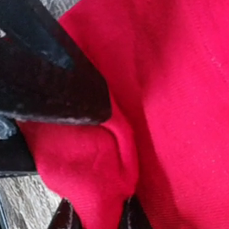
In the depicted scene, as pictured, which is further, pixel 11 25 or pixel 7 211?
pixel 7 211

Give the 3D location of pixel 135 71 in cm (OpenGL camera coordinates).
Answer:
(0.6, 1.2, -7.8)

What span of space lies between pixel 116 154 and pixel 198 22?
3.9cm

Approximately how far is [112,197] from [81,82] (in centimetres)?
3.0

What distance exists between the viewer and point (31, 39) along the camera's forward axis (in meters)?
0.063

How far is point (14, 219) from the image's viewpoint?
15.5cm

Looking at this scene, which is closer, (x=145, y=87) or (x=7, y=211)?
(x=145, y=87)

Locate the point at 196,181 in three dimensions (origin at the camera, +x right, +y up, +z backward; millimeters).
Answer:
(21, -17, -72)

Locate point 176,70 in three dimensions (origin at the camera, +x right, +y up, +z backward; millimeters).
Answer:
(15, 11, -71)

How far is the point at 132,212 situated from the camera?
68mm

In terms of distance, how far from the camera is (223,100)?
0.213 feet

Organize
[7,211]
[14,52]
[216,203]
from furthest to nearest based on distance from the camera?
[7,211] → [216,203] → [14,52]

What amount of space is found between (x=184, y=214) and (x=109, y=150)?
27mm

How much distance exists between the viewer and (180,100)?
7.1 centimetres

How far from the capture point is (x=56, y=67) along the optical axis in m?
0.062

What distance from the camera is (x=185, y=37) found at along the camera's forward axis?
0.067 meters

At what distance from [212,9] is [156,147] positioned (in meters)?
0.038

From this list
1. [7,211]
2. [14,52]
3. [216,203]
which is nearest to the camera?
[14,52]

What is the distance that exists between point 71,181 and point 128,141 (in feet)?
0.061

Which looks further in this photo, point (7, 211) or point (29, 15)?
point (7, 211)

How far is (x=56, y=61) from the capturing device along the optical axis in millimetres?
65

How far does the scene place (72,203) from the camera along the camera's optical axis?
7.1cm
